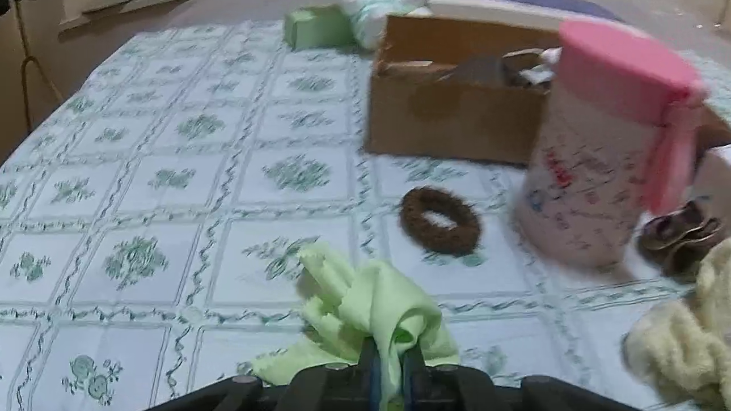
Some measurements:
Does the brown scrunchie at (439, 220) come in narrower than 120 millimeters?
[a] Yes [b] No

[a] Yes

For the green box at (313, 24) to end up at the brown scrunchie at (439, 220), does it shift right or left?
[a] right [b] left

[a] right

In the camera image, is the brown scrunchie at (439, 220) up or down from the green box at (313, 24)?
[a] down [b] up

[a] down

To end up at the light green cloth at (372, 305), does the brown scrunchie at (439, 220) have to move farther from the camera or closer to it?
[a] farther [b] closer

[b] closer

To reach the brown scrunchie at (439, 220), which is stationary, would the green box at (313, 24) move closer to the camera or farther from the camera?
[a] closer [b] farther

[a] closer

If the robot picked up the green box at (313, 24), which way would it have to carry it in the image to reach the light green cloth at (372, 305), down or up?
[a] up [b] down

[b] down

